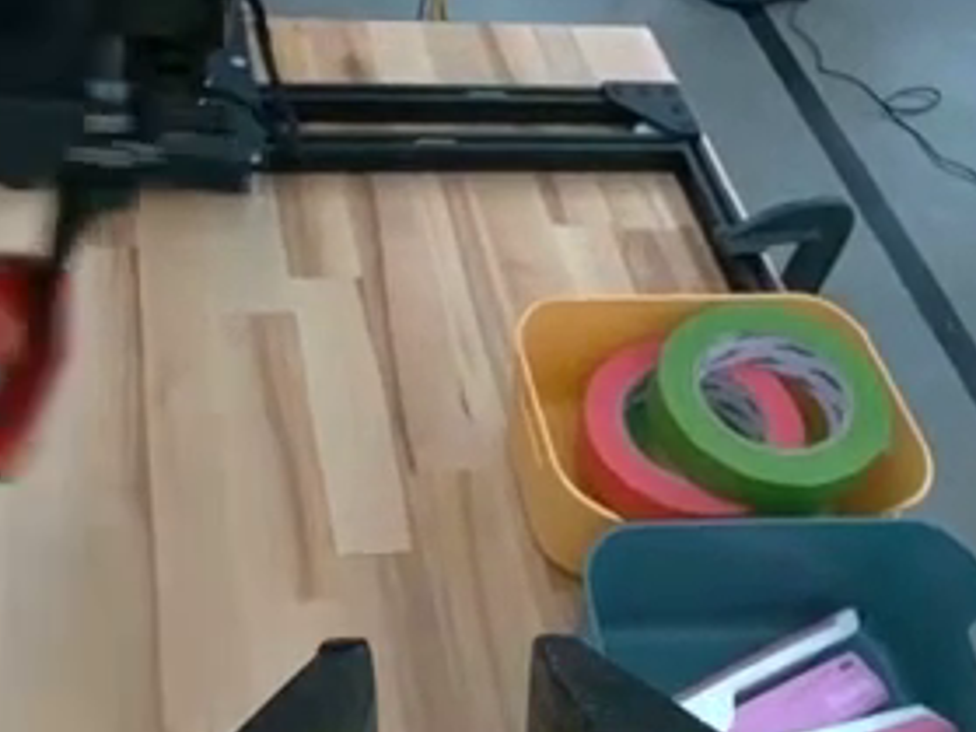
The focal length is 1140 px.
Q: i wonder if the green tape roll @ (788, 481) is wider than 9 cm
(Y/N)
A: Y
